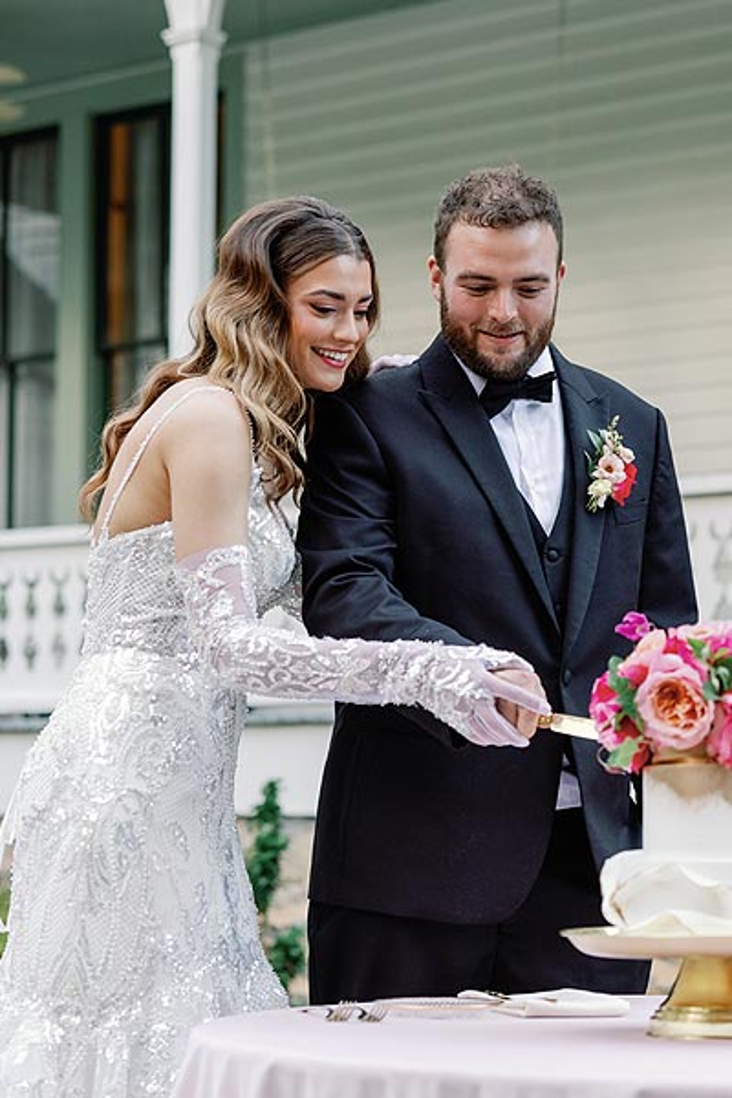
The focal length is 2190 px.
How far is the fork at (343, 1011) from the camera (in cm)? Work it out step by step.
Edge pixels: (325, 1016), (362, 1010)
Actual size ≈ 5.7 cm
Size in pixels = √((362 − 325)² + (1016 − 1010)²) = 37 px
Distance = focal length × actual size / size in pixels = 2190 × 5.7 / 37 = 337.4 cm
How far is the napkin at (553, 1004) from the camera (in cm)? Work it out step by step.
Edge pixels: (458, 1003), (630, 1003)
Actual size ≈ 26.2 cm
Size in pixels = 630 − 458 = 172 px
Distance = focal length × actual size / size in pixels = 2190 × 26.2 / 172 = 333.6 cm
